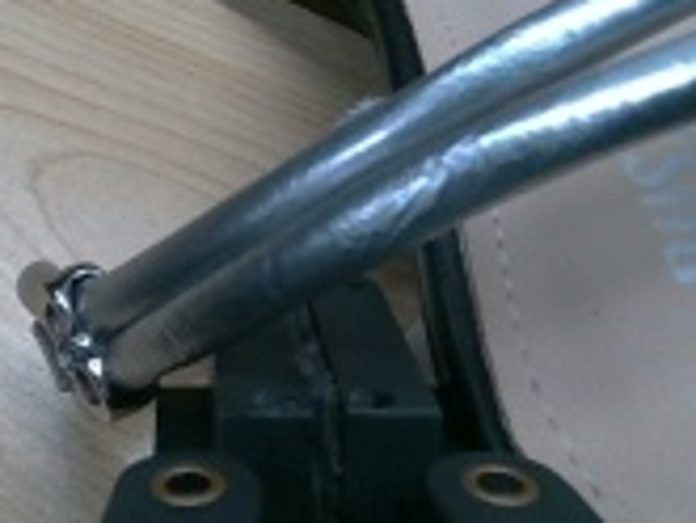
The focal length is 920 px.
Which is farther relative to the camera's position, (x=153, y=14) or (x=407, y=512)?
(x=153, y=14)

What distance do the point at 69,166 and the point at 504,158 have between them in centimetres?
10.1

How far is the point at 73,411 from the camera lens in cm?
12.8

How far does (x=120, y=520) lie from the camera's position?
2.54 inches

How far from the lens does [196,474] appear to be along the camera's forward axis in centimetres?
7.1

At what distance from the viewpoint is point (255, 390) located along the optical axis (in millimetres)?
79

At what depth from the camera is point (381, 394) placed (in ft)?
0.260

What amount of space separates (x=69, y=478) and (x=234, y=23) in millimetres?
90

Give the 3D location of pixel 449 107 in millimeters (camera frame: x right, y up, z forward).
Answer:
(7, 11, 69)

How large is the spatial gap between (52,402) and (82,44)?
0.071 m

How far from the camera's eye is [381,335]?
0.090 metres

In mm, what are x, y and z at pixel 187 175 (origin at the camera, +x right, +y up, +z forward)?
(-27, 14, 151)

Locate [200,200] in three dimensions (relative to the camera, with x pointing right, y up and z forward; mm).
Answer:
(-24, 10, 148)

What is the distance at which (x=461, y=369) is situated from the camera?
85 millimetres

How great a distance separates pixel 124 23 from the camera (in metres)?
0.168

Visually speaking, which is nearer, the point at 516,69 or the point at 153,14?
the point at 516,69

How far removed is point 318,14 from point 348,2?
1.1cm

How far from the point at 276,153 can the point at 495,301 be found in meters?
0.075

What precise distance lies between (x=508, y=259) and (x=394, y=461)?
0.024m

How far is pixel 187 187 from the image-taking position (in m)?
0.150
